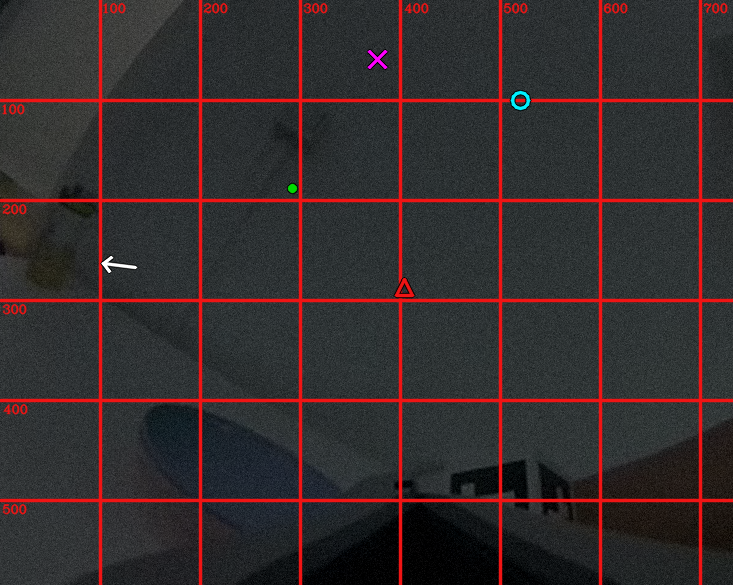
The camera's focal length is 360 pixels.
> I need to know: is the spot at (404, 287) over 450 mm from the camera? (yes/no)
yes
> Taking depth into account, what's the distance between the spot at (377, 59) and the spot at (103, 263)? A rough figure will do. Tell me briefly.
About 693 mm apart.
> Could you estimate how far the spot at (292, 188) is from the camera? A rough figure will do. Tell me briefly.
Depth: 717 mm.
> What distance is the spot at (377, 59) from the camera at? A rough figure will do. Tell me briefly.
Around 709 mm.
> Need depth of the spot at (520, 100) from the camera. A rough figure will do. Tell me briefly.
Depth: 750 mm.
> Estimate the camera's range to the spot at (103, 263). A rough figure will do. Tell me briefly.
About 673 mm.
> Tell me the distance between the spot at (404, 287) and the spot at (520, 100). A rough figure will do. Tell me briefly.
Best guess: 517 mm.
